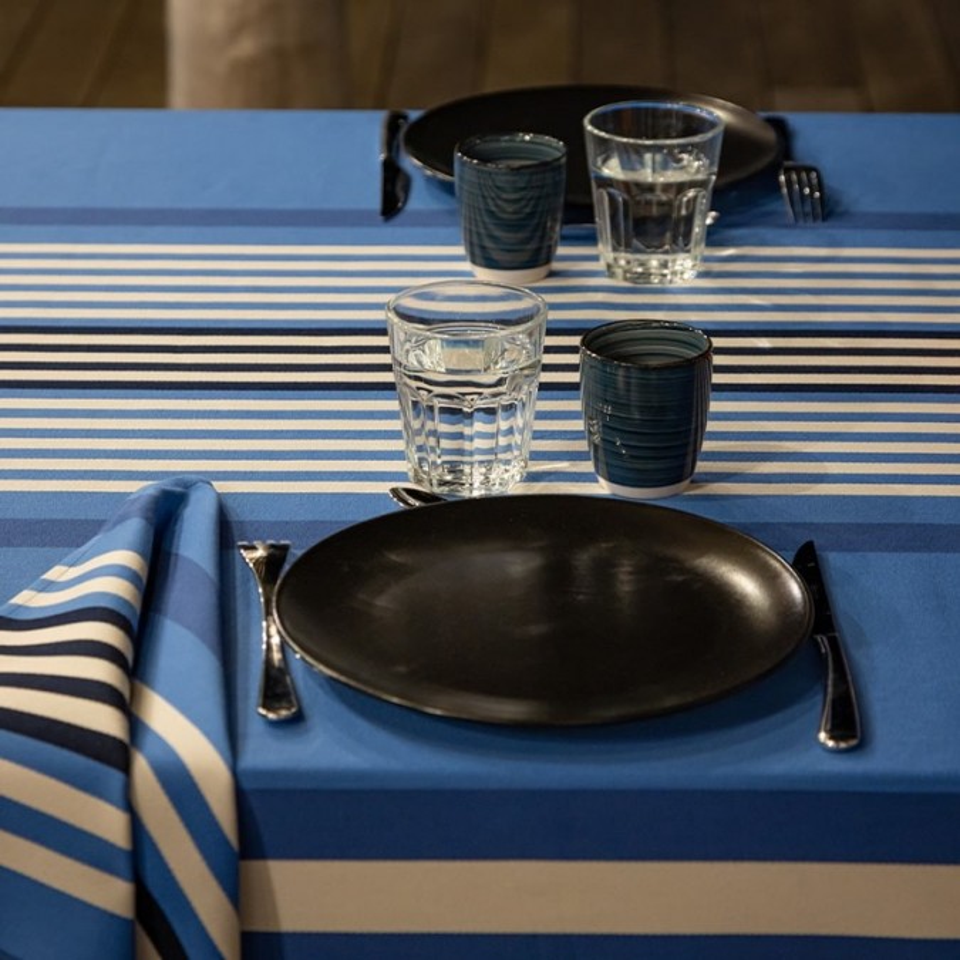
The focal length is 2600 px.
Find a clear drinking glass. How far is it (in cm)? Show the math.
Position in the image: (467, 383)
Edge pixels: (464, 280), (470, 494)
Size in pixels = √((470 − 464)² + (494 − 280)²) = 214 px
True size ≈ 12.1 cm
Distance from the camera = focal length × true size / size in pixels = 2600 × 12.1 / 214 = 147.0 cm
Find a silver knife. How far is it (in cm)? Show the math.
Position in the image: (834, 660)
Edge pixels: (808, 541), (846, 748)
Size in pixels = √((846 − 808)² + (748 − 541)²) = 210 px
True size ≈ 10.3 cm
Distance from the camera = focal length × true size / size in pixels = 2600 × 10.3 / 210 = 127.5 cm
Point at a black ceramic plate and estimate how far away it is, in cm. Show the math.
Position in the image: (545, 610)
Edge pixels: (276, 606), (809, 610)
Size in pixels = √((809 − 276)² + (610 − 606)²) = 533 px
True size ≈ 26.6 cm
Distance from the camera = focal length × true size / size in pixels = 2600 × 26.6 / 533 = 129.8 cm
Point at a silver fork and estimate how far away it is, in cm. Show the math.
Position in the image: (272, 640)
Edge pixels: (262, 541), (279, 718)
Size in pixels = √((279 − 262)² + (718 − 541)²) = 178 px
True size ≈ 8.9 cm
Distance from the camera = focal length × true size / size in pixels = 2600 × 8.9 / 178 = 130.0 cm
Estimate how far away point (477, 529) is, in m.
1.373
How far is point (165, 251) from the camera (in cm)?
182.4
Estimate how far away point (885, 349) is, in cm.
167.0
